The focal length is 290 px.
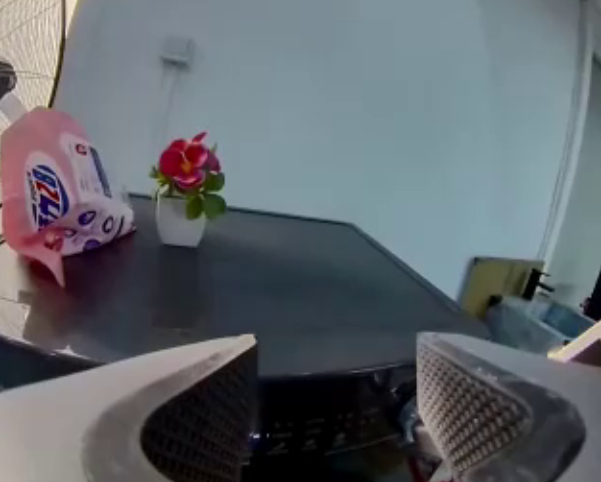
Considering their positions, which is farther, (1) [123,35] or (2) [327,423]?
(1) [123,35]

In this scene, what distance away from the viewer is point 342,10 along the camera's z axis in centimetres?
78.3

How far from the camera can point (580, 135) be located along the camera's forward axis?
3.852 ft

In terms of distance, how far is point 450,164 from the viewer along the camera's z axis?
106.2 centimetres

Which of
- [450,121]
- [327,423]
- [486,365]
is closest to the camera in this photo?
[486,365]

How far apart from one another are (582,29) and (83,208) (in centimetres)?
240.1

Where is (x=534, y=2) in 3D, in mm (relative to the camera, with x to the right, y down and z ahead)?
(1177, -1198, 878)

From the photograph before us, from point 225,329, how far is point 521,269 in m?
1.679

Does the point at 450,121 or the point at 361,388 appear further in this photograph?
the point at 450,121

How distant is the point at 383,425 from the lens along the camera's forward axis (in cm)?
24.7

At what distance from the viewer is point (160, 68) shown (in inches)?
29.60

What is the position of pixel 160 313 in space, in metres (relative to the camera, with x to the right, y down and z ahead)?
(-0.126, 0.067, 0.253)

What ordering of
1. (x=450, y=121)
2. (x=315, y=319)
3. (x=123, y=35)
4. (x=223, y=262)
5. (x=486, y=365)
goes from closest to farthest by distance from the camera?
(x=486, y=365) → (x=315, y=319) → (x=223, y=262) → (x=123, y=35) → (x=450, y=121)

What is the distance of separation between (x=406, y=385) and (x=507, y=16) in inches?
62.00

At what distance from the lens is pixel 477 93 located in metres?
0.980

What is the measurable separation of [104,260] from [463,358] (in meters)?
0.361

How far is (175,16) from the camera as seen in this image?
0.703 meters

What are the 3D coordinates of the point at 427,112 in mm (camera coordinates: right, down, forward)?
(482, -491, 967)

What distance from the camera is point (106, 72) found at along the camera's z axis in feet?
2.356

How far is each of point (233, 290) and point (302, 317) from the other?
83mm

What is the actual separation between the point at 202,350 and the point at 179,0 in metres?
1.023

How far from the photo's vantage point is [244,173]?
3.011 feet

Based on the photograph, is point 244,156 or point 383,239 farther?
point 383,239
